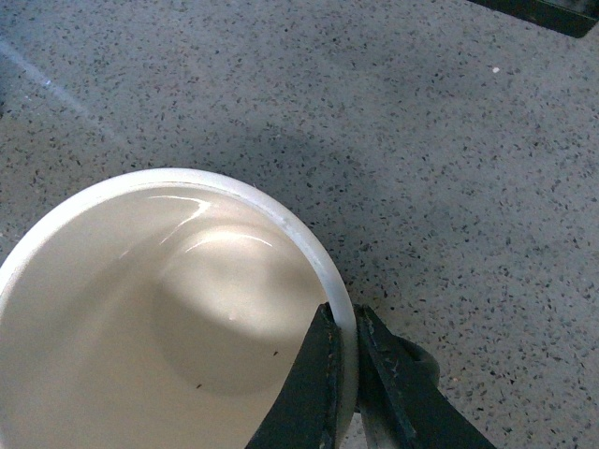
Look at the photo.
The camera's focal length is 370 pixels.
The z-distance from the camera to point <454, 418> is 0.063 m.
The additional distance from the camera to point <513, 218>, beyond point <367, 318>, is 0.099 m.
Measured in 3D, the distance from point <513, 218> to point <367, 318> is 0.138 m.
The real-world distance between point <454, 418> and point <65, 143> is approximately 0.233 m.
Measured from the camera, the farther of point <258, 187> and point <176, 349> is point <258, 187>.
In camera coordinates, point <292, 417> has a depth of 0.063 m.
